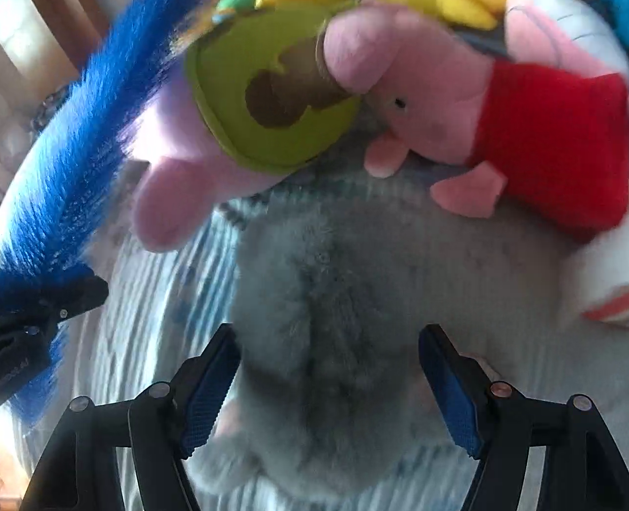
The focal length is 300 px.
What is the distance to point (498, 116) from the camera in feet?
0.403

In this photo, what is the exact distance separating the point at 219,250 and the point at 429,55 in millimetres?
180

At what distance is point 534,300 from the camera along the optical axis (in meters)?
0.151

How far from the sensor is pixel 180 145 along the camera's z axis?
0.140 m

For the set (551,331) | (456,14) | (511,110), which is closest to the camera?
(511,110)

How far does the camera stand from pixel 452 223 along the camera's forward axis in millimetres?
183

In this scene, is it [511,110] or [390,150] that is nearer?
[511,110]

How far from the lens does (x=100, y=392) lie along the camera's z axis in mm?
184

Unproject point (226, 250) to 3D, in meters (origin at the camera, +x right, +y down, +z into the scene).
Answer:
(-0.062, -0.004, 0.209)

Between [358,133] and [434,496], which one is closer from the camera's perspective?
[434,496]

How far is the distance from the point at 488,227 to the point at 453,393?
0.135m

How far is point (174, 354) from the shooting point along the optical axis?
186mm

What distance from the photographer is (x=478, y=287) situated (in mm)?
164

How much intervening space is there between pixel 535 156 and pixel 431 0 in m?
0.212

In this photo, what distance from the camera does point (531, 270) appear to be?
158 millimetres

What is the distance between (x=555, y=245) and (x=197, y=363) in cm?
21.6

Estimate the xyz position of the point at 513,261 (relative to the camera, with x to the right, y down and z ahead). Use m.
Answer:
(0.126, 0.005, 0.164)

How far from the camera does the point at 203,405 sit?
80 millimetres

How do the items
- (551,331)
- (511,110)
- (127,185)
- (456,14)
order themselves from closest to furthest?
(511,110) → (551,331) → (456,14) → (127,185)

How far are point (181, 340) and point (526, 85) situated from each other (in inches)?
10.18

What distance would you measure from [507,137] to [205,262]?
207mm

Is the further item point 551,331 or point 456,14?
point 456,14

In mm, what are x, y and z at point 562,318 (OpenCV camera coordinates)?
(155, 41, 141)
